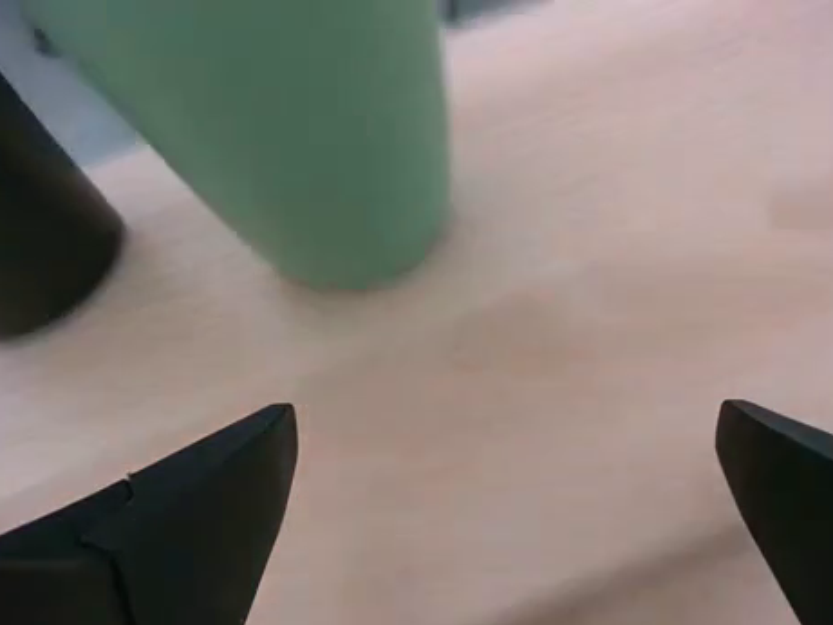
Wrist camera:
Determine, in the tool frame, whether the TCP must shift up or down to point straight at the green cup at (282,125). up
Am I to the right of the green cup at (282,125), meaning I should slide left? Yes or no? yes
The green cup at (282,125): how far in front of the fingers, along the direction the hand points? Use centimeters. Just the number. 1.5
